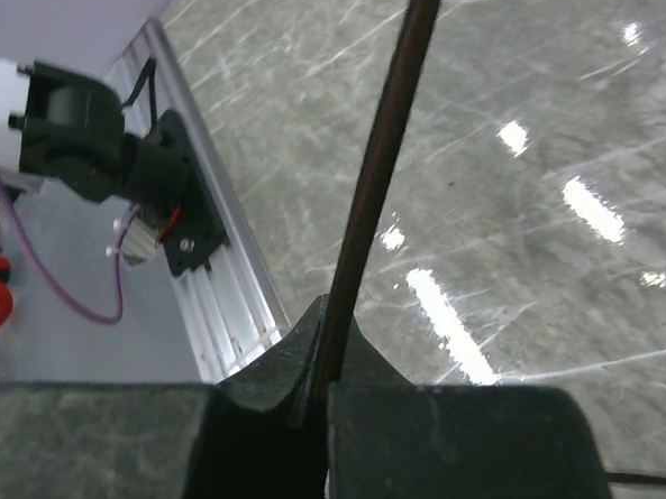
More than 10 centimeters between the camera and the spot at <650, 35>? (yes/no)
Yes.

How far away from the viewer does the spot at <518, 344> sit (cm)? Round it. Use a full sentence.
The spot at <518, 344> appears at a camera distance of 24 centimeters.

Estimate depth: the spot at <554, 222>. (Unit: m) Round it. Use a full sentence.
The spot at <554, 222> has a depth from the camera of 0.24 meters.

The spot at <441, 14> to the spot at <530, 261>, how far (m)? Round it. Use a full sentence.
Measured point to point, the spot at <441, 14> and the spot at <530, 261> are 0.20 meters apart.

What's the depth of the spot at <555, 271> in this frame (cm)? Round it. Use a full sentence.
Measured from the camera, the spot at <555, 271> is 24 centimeters away.

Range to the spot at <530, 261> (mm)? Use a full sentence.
The spot at <530, 261> has a depth from the camera of 245 millimeters.

